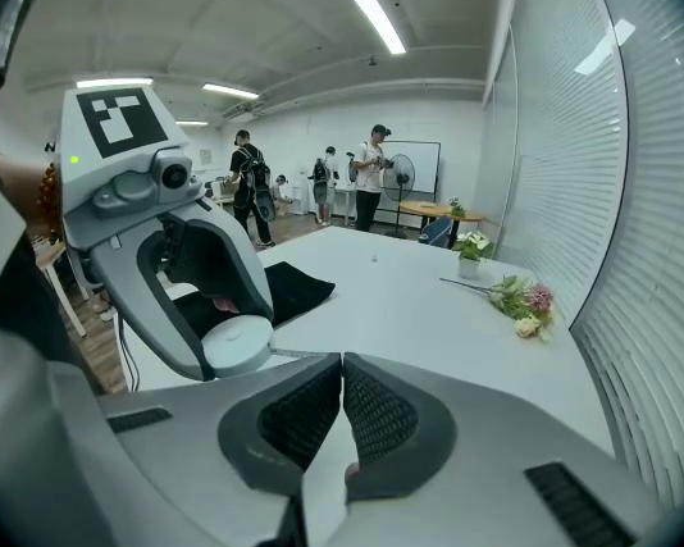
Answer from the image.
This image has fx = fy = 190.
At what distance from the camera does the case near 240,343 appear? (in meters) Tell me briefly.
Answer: Close to 0.10 m.
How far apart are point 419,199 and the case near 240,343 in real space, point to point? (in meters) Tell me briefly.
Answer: roughly 3.76 m
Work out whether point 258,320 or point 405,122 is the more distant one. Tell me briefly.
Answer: Point 405,122, I'd say.
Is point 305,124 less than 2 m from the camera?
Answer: No.
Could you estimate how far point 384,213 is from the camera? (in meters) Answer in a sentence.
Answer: It's roughly 3.76 m from the lens.
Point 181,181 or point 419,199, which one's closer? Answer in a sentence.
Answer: Point 181,181 is nearer.
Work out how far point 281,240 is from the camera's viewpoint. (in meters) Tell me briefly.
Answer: Around 3.13 m.
